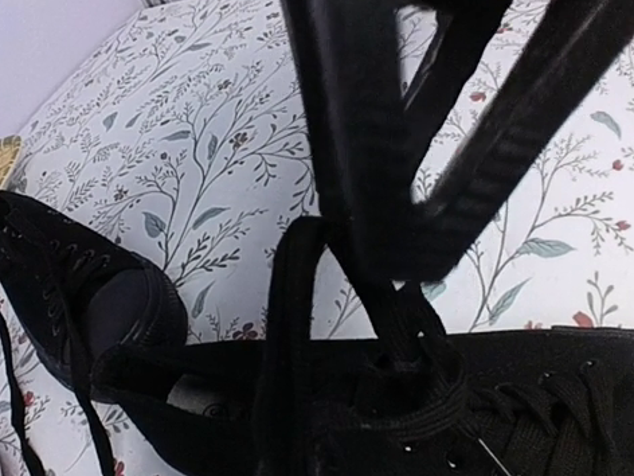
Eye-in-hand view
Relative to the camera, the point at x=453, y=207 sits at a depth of 7.7 centimeters.
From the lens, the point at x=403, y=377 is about 12.8 centimeters away.
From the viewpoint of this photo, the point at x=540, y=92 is 6.6 centimeters away.
